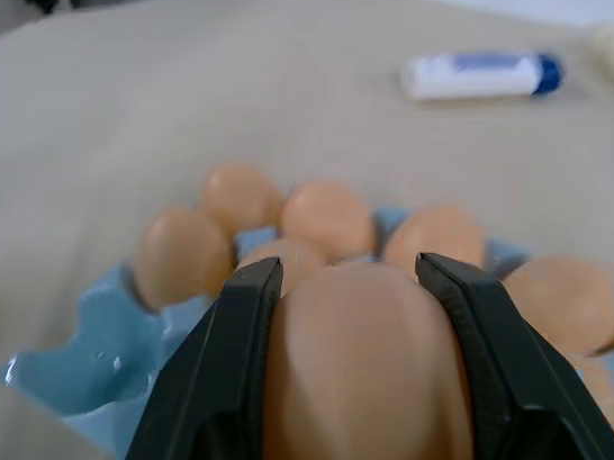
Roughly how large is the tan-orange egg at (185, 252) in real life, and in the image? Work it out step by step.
Actual size ≈ 4.2 cm
Endpoints: (134, 267), (228, 240)
Size in the image = √((228 − 134)² + (267 − 240)²) = 98 px
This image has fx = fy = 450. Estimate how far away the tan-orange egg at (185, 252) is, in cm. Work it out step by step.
Depth = focal length × actual size / size in the image = 450 × 4.2 / 98 = 19.3 cm
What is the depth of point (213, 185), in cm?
21.6
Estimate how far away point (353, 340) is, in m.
0.070
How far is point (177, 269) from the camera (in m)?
0.186
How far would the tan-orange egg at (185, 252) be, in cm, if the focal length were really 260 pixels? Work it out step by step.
Depth = focal length × actual size / size in the image = 260 × 4.2 / 98 = 11.1 cm
